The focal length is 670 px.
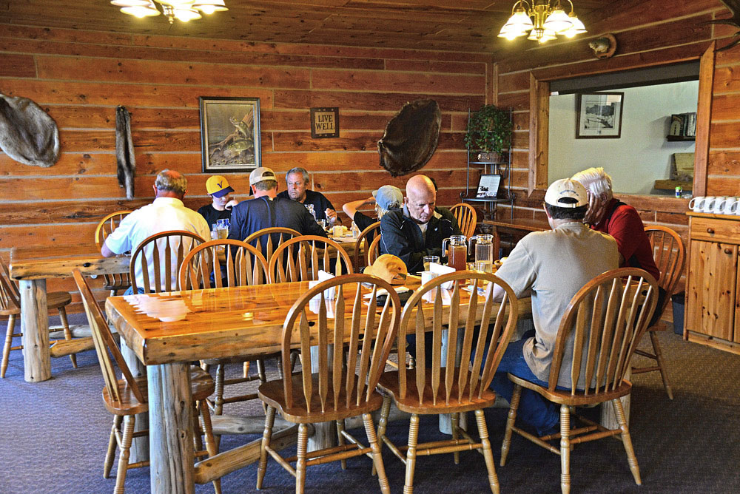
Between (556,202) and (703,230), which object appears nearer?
(556,202)

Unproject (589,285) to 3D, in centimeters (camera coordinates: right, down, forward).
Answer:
(82, 15, 250)

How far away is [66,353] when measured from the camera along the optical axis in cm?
418

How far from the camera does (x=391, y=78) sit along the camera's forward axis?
6711 millimetres

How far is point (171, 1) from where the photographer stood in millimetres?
3189

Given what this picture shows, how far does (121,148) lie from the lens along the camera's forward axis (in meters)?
5.70

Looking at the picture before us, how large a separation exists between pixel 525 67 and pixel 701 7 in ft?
6.41

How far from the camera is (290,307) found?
9.05 feet

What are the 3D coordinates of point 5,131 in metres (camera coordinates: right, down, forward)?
(-2.98, -0.95, 5.43)

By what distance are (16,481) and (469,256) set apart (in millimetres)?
2840

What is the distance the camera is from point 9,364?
4.48 meters

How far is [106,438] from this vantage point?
3.27 metres

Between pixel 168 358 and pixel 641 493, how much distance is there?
6.45ft

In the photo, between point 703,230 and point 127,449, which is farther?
point 703,230

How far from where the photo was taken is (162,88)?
5.83m

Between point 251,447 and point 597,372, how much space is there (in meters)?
1.43

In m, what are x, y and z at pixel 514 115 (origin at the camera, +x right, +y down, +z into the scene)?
(1.48, -1.34, 6.80)

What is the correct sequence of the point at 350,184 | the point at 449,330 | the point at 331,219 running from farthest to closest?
the point at 350,184 → the point at 331,219 → the point at 449,330

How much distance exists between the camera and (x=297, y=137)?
6.40m

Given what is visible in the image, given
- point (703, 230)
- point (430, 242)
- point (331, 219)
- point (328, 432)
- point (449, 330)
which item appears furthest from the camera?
point (331, 219)

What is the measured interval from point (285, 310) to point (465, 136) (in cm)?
484

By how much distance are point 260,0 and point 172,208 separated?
1.76 m
